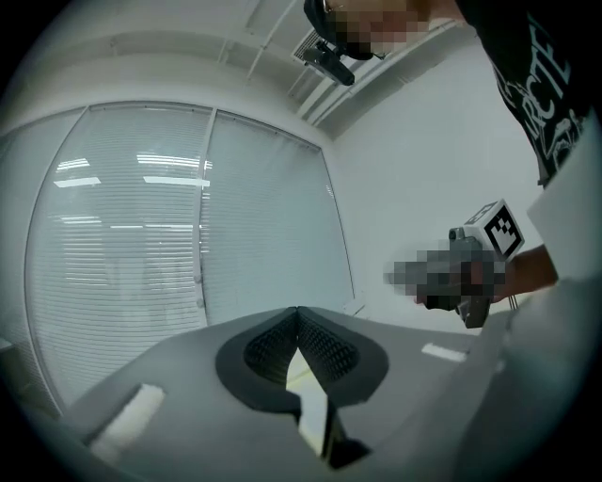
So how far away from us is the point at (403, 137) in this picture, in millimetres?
933 millimetres
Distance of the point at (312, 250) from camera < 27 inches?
no
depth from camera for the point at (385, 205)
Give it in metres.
1.082 metres
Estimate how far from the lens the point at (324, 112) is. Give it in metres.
1.330 metres
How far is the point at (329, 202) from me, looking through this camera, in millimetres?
1218 millimetres
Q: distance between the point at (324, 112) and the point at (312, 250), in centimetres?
164.2 centimetres
